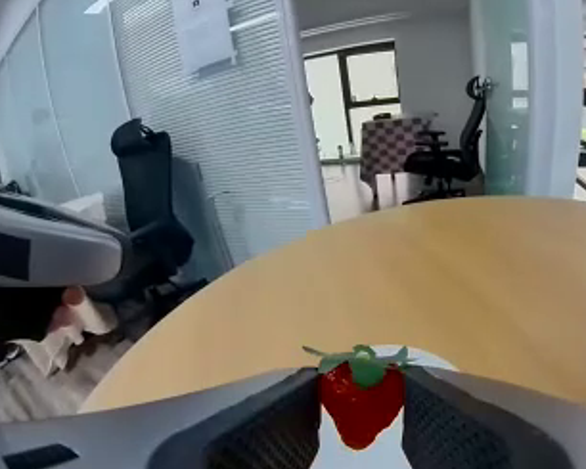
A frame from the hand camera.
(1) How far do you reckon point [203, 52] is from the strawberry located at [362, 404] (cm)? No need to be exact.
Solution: 146
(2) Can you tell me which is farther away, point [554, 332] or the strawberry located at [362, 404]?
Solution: point [554, 332]
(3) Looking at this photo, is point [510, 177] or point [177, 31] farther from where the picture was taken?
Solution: point [177, 31]
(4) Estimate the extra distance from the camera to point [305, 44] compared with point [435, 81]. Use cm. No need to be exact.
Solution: 62
